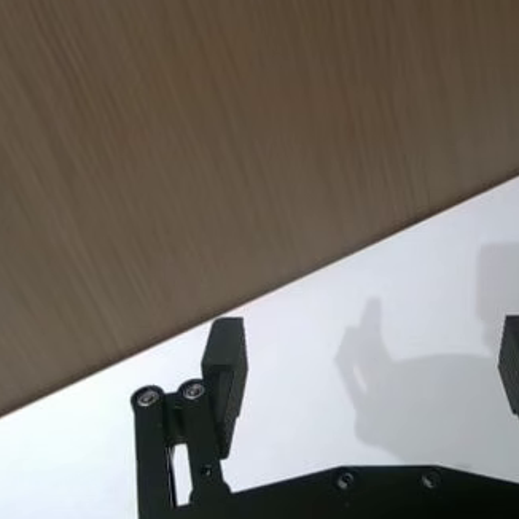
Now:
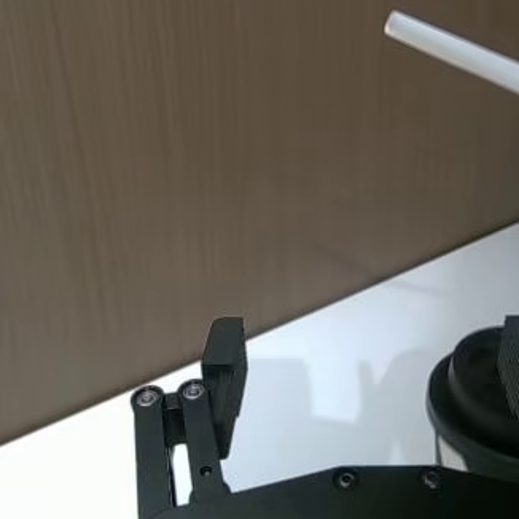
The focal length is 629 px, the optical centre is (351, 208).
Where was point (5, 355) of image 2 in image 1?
[133, 264]
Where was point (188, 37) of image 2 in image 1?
out of view
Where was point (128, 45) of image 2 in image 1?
out of view
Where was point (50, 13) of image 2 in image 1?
out of view
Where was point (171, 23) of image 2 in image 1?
out of view
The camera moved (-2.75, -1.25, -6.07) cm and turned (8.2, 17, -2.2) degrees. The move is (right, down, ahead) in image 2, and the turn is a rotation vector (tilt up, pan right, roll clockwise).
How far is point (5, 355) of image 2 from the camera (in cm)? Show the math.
In image 1: (133, 264)
Lens distortion: small
Without the rotation = (133, 264) rotated by (-8.2, -17, 2.2) degrees = (-122, 361)
Parallax in x = -122 - 5 = -127 px
Pixels from centre = -122 - 351 = -473 px
Depth = (focal length × move right - pixels from centre × move ahead) / parallax = (629 × (-2.75) - (-473) × (-6.07)) / (-127) = (-1729.75 - 2871.11) / (-127) = -4600.86 / (-127) = 36.2 cm
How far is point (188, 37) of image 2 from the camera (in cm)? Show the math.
In image 1: out of view, so can't triangulate
Depth by eye ≈ 38.6 cm
